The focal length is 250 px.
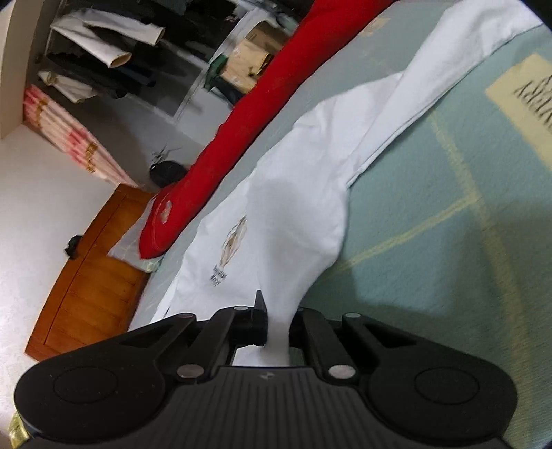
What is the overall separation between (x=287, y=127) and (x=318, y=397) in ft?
1.734

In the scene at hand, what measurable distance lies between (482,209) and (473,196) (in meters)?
0.011

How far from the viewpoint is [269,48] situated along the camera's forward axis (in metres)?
1.400

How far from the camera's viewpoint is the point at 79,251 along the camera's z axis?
4.218 ft

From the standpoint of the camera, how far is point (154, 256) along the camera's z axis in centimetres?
133.0

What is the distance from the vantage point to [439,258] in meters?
0.113

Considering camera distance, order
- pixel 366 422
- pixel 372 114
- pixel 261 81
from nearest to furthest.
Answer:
1. pixel 366 422
2. pixel 372 114
3. pixel 261 81

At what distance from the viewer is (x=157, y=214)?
49.58 inches

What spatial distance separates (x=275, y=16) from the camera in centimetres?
132.2

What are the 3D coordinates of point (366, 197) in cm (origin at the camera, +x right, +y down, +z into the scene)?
(7.6, -3.0, 18.5)

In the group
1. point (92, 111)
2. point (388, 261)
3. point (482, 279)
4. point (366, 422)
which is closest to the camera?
point (366, 422)

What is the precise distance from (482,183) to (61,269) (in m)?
1.764

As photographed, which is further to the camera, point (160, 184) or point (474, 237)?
point (160, 184)

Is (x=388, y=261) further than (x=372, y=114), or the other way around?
(x=372, y=114)

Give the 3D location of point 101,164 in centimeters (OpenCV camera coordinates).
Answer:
(-124.4, -55.0, 159.2)

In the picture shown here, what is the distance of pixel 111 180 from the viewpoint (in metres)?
1.680

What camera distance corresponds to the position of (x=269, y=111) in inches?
26.98

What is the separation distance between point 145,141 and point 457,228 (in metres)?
2.559

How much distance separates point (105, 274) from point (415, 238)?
1.592 m

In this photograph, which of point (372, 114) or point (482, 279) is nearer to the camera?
point (482, 279)

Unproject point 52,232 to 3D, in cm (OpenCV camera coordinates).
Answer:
(-139.3, -3.6, 125.0)

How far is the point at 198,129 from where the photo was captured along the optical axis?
8.124 ft

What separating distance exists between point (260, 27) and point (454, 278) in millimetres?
1918
